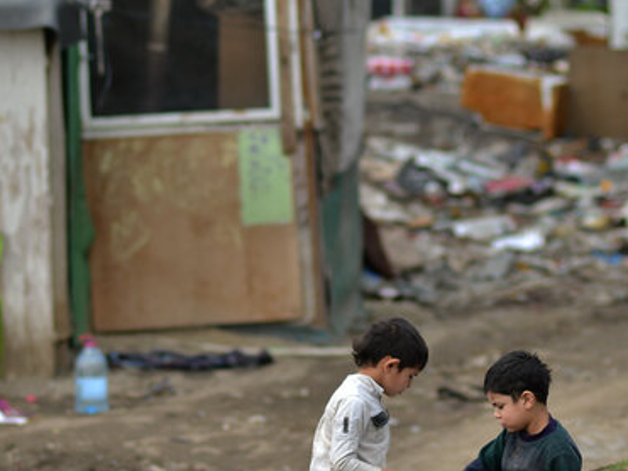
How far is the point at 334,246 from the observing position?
35.6 feet

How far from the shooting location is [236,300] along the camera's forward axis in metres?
10.1

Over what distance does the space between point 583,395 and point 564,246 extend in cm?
555

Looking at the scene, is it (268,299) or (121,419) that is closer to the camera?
(121,419)

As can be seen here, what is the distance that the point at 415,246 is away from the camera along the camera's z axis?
1413 cm

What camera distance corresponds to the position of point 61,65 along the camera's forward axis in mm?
9451

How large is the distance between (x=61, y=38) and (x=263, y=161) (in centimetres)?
191

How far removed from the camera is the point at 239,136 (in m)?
9.97

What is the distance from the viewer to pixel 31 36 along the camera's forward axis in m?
8.82

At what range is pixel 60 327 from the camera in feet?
29.9

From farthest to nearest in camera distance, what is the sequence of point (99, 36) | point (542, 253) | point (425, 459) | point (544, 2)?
point (544, 2), point (542, 253), point (99, 36), point (425, 459)

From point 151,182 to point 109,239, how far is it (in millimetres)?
520

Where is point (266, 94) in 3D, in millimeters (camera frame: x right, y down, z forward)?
(-344, -1023, 10008)

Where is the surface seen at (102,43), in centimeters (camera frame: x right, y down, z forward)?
(-149, -136, 971)

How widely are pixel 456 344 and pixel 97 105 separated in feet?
10.8

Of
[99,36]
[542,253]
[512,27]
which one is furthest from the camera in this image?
[512,27]

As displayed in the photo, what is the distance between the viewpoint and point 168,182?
394 inches

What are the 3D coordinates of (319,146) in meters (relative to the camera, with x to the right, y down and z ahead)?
(0.04, -0.66, 10.32)

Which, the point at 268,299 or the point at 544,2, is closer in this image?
the point at 268,299

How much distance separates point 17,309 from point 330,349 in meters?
2.33

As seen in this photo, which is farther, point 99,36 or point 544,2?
point 544,2

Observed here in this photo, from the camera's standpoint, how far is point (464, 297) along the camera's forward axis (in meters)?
12.5

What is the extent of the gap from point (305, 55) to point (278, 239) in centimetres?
134
